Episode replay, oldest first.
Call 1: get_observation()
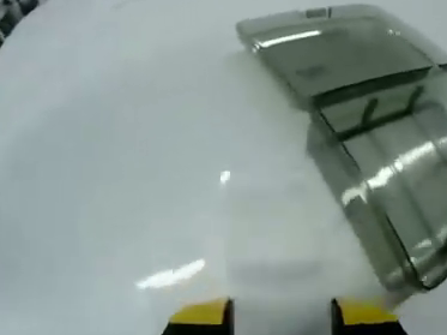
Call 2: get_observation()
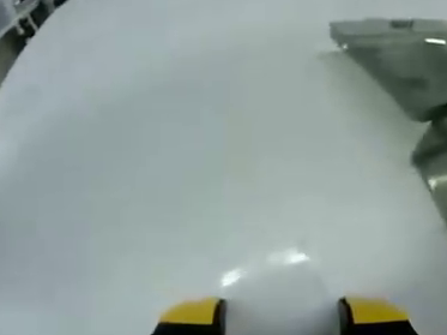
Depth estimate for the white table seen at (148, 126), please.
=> It's 0.199 m away.
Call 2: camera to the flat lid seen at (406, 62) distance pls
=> Depth: 0.152 m.
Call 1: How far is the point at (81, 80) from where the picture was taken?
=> Somewhere near 0.261 m.
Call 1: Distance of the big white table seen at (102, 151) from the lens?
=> Somewhere near 0.201 m.
